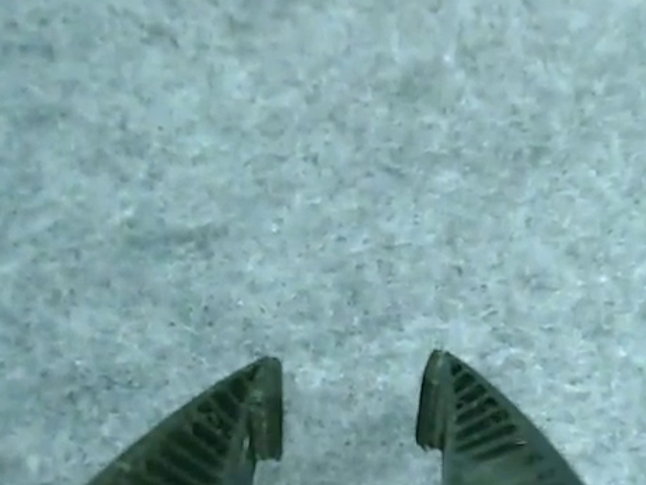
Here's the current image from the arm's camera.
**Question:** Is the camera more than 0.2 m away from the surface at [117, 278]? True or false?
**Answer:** false

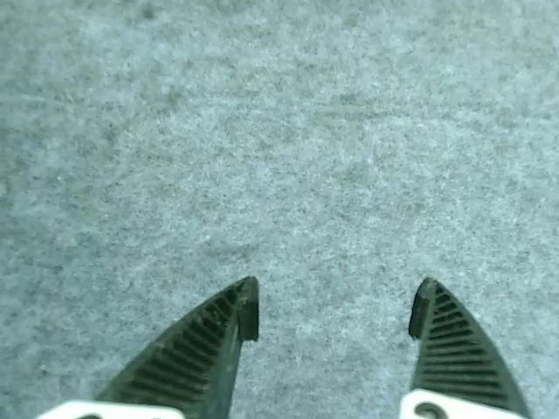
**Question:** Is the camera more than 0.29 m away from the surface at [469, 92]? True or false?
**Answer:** false

